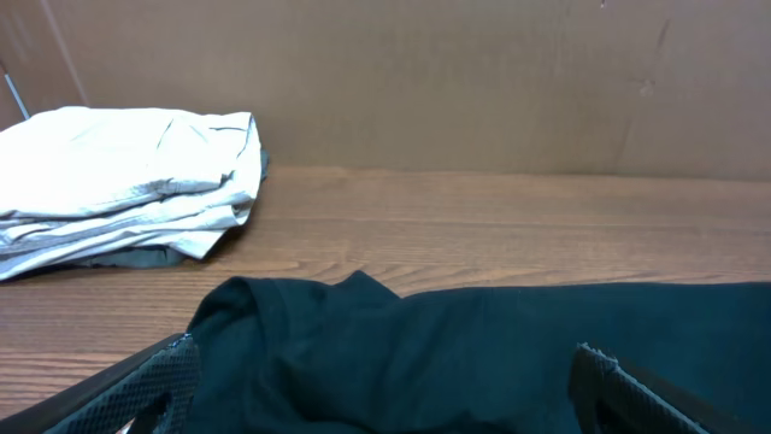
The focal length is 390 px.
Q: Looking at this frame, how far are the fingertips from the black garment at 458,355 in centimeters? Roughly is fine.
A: 18 cm
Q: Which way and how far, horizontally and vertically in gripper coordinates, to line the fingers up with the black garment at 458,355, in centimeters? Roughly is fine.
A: right: 5 cm / down: 12 cm
